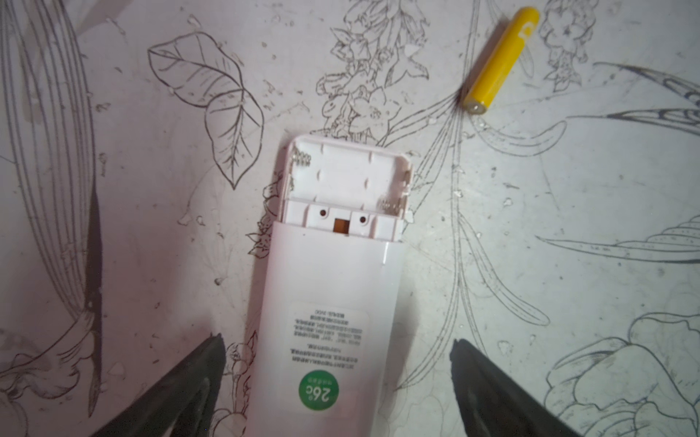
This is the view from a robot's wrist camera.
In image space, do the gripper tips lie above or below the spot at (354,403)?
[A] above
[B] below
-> [A] above
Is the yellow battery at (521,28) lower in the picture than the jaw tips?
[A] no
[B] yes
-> [A] no
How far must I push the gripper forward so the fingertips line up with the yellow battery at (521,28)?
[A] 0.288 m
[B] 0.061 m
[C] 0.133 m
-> [B] 0.061 m
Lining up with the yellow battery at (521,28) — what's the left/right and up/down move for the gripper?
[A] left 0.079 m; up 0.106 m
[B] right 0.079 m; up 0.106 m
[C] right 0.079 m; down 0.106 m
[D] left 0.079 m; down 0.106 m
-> [B] right 0.079 m; up 0.106 m
